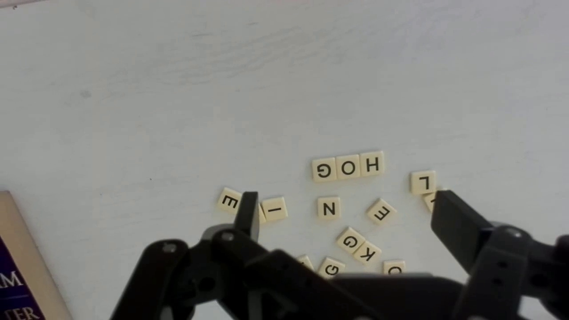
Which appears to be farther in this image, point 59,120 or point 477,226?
point 59,120

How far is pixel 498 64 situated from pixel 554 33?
40 millimetres

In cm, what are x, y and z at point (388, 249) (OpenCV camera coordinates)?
(8.9, 7.7, 28.7)

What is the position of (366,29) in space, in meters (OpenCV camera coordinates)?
(0.055, -0.092, 0.226)

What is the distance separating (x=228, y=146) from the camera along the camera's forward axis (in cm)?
25.6

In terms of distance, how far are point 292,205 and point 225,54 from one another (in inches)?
5.09

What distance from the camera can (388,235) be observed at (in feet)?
0.925

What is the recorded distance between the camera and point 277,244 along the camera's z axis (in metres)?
0.286

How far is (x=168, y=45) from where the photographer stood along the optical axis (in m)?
0.231

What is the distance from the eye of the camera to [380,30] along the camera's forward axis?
226 millimetres

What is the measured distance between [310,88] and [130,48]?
0.131 metres

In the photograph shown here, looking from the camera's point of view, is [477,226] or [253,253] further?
[477,226]

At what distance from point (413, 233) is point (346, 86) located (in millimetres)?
140

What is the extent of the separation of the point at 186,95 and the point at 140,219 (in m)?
0.116

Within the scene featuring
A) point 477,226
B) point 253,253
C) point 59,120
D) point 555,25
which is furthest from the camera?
point 59,120

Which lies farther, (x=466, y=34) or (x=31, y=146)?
(x=31, y=146)

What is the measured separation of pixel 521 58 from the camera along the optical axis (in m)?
0.231

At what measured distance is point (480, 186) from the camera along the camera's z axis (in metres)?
0.265

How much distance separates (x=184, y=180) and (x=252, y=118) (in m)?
0.077

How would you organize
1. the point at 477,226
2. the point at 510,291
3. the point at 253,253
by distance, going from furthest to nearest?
the point at 477,226 → the point at 253,253 → the point at 510,291

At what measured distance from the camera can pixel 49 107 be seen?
24.7 centimetres

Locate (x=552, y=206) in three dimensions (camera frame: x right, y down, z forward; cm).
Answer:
(22.0, 3.6, 27.0)

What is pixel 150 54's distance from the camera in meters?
0.233
